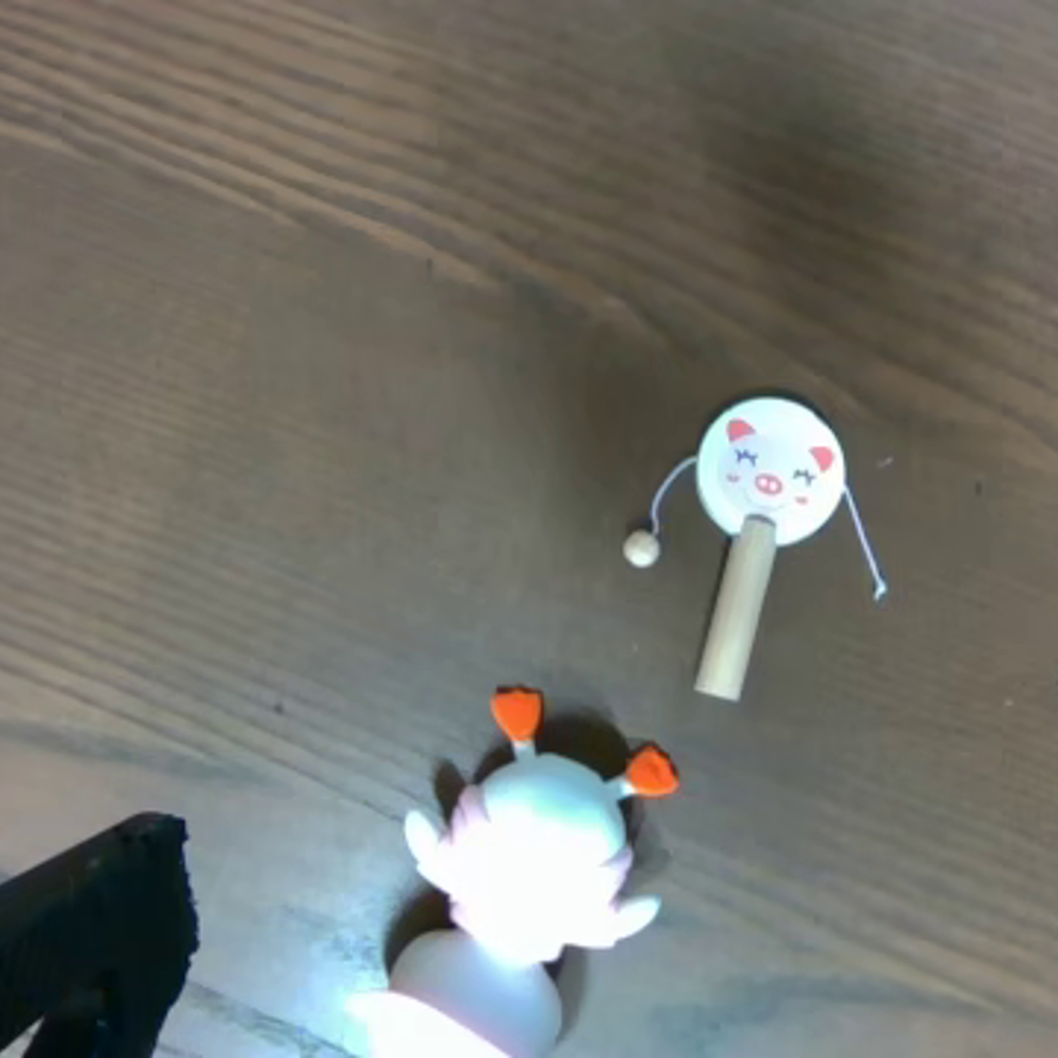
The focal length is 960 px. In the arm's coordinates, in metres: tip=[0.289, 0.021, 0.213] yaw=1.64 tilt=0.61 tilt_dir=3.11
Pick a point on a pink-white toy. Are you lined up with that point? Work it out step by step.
Pink-white toy: pixel (530, 853)
Going straight down, the gripper lands at: (580, 735)
Gap right in the picture ≈ -0.014 m
Gap up in the picture ≈ -0.031 m
Picture right, in the arm's axes = (cos(yaw), sin(yaw)) = (cos(1.64), sin(1.64)) = (-0.069, 0.998)
Picture up, in the arm's axes = (-sin(yaw), cos(yaw)) = (-0.998, -0.069)
Move = gap right * picture right + gap up * picture up = -0.014 * (-0.069, 0.998) + (-0.031) * (-0.998, -0.069) = (0.032, -0.012) m
Goal = tip + move = (0.289, 0.021) + (0.032, -0.012) = (0.321, 0.009) m
Distance to move = sqrt(0.032^2 + (-0.012)^2) = 0.034 m
Lined up (within 0.02 m)? 0.034 >= 0.02, so no
